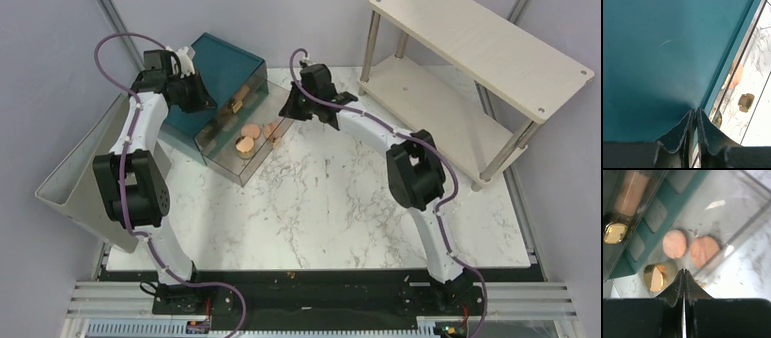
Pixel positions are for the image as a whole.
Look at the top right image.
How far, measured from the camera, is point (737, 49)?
159mm

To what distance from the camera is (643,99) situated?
13.1 cm

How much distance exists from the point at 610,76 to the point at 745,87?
0.30 m

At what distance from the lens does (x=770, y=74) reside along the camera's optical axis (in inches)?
15.29

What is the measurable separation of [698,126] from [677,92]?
0.120 ft

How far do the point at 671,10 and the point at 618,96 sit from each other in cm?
7.6

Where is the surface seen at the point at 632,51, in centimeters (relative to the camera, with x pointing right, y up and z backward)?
(-4.0, 2.3, -12.5)

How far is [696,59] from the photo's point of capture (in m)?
0.14

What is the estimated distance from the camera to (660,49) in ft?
0.43

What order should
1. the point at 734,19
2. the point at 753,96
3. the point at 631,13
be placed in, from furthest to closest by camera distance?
the point at 753,96, the point at 734,19, the point at 631,13

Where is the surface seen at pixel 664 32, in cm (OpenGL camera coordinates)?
(-1.7, 4.0, -13.2)

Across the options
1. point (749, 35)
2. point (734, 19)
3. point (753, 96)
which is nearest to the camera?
point (734, 19)

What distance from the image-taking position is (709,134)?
3.63 inches

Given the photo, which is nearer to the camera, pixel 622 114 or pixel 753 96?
pixel 622 114

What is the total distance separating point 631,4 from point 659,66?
0.154 ft

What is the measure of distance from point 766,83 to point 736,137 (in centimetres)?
14.4

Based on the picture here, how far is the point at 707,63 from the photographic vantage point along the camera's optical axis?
0.15 m

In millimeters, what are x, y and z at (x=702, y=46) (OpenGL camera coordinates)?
(13, 32, -146)

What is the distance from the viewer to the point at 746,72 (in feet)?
1.19

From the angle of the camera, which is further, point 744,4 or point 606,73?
point 744,4

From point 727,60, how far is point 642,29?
3.04 inches

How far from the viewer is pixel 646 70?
5.12 inches

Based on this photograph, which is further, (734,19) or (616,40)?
(734,19)
